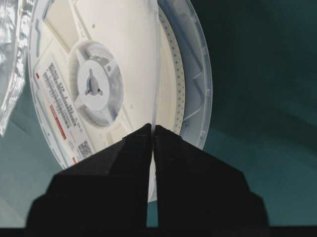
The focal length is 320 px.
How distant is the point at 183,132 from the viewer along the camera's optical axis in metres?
0.18

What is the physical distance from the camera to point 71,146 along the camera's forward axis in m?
0.26

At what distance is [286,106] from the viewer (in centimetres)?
15.5

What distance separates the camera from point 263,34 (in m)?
0.15

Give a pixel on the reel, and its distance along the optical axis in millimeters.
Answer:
(114, 83), 201 millimeters

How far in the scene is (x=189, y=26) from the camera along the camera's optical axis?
6.39 inches

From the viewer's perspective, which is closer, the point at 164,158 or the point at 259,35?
the point at 164,158

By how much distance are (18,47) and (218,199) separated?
0.26 metres

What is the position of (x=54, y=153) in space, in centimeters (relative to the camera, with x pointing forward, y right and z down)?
(27.4, -8.7, 2.6)

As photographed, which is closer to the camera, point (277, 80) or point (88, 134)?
point (277, 80)

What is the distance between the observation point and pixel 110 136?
21.5 cm

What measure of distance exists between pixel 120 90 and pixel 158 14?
0.05 m

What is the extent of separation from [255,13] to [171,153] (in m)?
0.09

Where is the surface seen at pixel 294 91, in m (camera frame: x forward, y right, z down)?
(0.151, 0.065, -0.015)

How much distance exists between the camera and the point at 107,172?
91mm

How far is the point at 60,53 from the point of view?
0.24 meters

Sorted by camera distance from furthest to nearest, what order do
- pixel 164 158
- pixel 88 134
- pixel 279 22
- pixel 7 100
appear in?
pixel 7 100 → pixel 88 134 → pixel 279 22 → pixel 164 158

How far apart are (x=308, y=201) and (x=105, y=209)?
0.12 m
